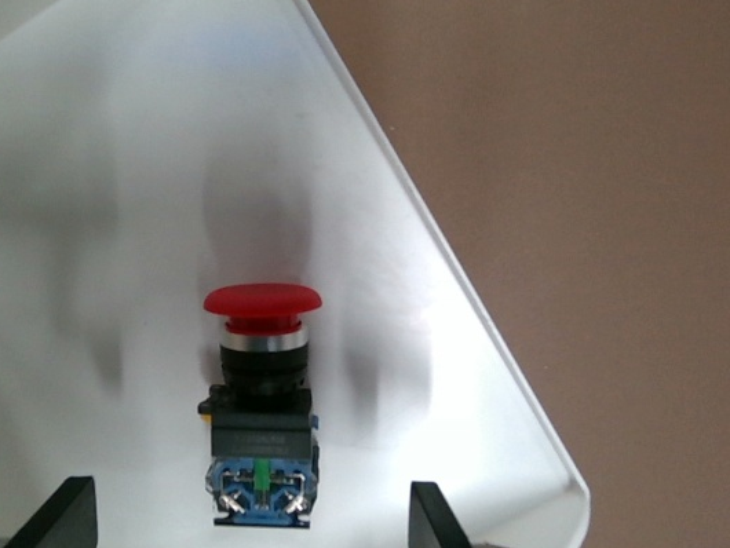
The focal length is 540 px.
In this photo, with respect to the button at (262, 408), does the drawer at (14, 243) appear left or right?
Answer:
left
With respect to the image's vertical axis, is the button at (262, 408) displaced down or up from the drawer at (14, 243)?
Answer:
down
